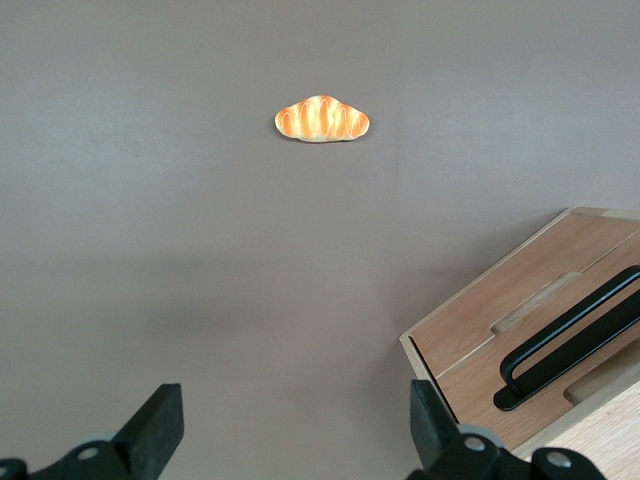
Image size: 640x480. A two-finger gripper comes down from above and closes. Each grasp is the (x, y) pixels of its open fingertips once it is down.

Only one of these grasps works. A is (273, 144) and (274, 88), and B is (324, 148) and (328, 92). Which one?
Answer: B

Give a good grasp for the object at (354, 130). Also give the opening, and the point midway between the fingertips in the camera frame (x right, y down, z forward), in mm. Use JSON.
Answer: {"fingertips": [[322, 149], [323, 90]], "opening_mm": 84, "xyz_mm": [0, -186, 575]}

